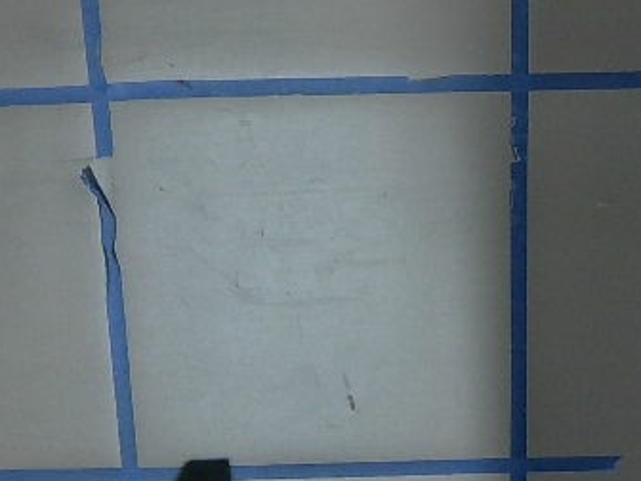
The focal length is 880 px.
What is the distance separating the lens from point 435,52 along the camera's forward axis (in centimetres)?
49.5

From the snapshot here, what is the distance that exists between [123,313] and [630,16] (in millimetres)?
347

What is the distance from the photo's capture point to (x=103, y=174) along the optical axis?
53.4 centimetres

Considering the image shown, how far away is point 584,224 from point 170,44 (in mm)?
262

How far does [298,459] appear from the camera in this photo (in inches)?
22.49

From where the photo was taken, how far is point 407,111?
506 mm

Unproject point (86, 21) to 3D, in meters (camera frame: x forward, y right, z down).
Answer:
(0.512, -0.132, -0.124)

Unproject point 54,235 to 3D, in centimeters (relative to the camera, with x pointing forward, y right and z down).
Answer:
(54.8, -15.6, -0.4)

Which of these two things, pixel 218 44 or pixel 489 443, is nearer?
pixel 218 44

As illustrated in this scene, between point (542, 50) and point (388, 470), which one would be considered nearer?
point (542, 50)

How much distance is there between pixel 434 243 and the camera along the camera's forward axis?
0.53m

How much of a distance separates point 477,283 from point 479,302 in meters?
0.01

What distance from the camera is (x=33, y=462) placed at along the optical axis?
23.20 inches

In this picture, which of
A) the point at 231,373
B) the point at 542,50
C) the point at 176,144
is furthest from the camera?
the point at 231,373

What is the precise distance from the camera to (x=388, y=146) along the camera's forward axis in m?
0.51

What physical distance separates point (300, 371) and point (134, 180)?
15.2 cm

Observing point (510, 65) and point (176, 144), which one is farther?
point (176, 144)

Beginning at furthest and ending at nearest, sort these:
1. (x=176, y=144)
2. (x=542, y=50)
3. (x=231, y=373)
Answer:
(x=231, y=373) > (x=176, y=144) > (x=542, y=50)

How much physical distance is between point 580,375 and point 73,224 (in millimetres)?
318

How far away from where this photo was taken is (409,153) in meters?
0.51

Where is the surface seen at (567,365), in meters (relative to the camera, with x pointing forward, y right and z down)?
(0.537, 0.151, 0.077)

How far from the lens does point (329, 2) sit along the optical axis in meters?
0.49

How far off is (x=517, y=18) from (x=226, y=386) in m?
0.28
